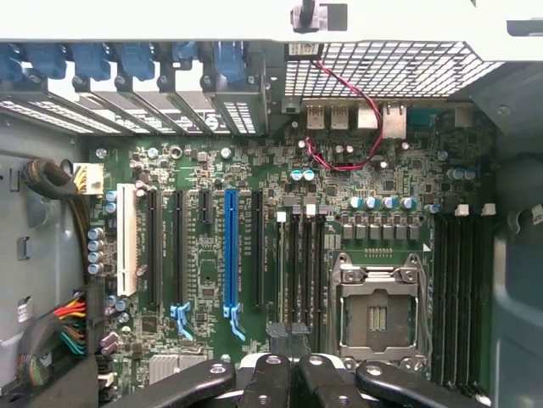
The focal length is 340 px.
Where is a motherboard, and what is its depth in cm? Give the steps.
Location: (243, 238)
Opposite edges: (91, 269), (433, 246)
Apparent span = sqrt((433 - 91)**2 + (269 - 246)**2) = 343 px
Real span ~ 27.0 cm
Depth = focal length * real span / apparent span = 340 * 27.0 / 343 = 26.8 cm
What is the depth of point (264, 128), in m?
0.240
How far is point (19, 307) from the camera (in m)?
0.205
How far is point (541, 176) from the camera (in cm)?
21.5
